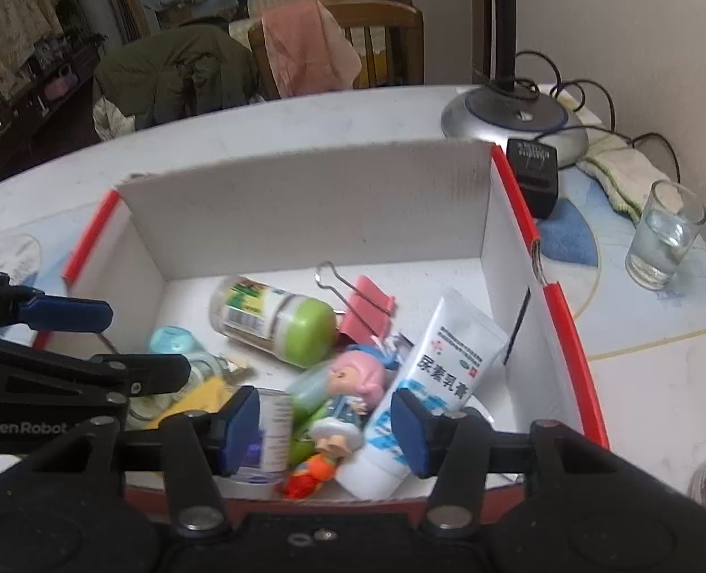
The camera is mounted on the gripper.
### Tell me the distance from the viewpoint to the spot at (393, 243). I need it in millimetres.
About 323 millimetres.

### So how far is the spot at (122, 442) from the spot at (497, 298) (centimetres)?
About 25.4 centimetres.

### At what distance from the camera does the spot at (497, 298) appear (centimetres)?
28.2 centimetres or so.

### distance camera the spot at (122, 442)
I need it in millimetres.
That's 78 millimetres.

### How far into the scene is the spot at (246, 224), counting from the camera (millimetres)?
The camera is 309 millimetres from the spot at (246, 224).

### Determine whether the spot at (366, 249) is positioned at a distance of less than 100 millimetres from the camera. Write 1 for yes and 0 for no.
0

